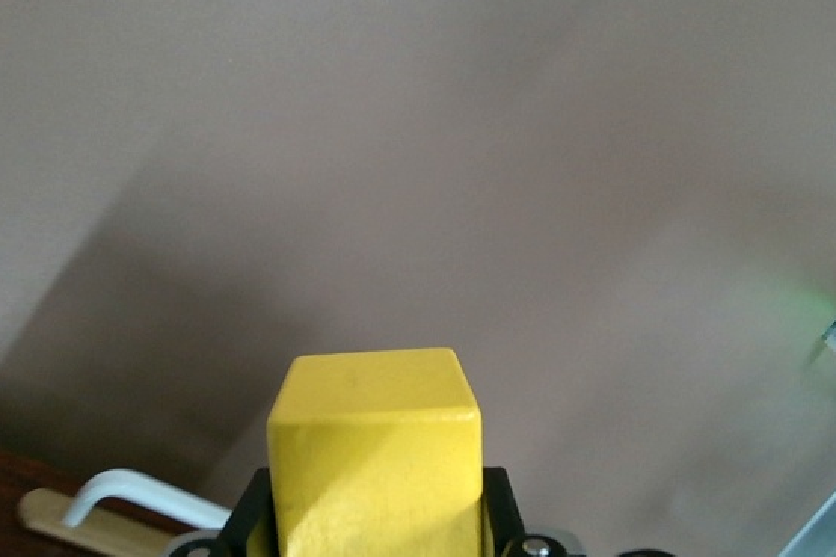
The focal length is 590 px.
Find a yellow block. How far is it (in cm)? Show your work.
Position in the image: (374, 430)
Endpoints: (272, 484), (481, 469)
Size in pixels = sqrt((481 - 272)**2 + (484 - 469)**2) = 210 px
Physical size ~ 4.8 cm
Depth = focal length * physical size / size in pixels = 590 * 4.8 / 210 = 13.5 cm
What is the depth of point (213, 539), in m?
0.12
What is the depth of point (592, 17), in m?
0.42
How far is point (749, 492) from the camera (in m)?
0.66
